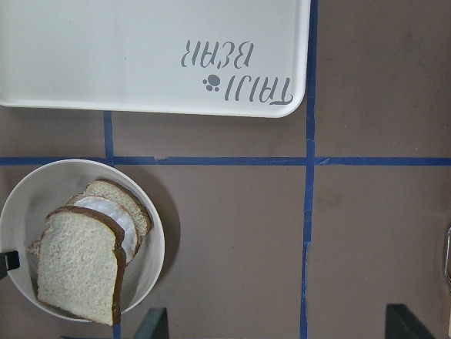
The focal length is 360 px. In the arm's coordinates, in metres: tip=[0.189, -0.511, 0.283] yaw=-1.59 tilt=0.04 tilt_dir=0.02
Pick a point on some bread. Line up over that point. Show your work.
Bread: at (81, 267)
Spot straight below the gripper: (258, 214)
Offset right in the image ≈ -0.206 m
Offset up in the image ≈ -0.052 m
Image right, in the arm's axes = (cos(yaw), sin(yaw)) = (cos(-1.59), sin(-1.59)) = (-0.019, -1.000)
Image up, in the arm's axes = (-sin(yaw), cos(yaw)) = (1.000, -0.019)
Move = offset right × image right + offset up × image up = -0.206 × (-0.019, -1.000) + (-0.052) × (1.000, -0.019) = (-0.048, 0.207) m
New position = tip + move = (0.189, -0.511) + (-0.048, 0.207) = (0.141, -0.304) m
Distance to move = √((-0.048)² + 0.207²) = 0.212 m
Already lined up (within 0.02 m)? 0.212 ≥ 0.02, so no
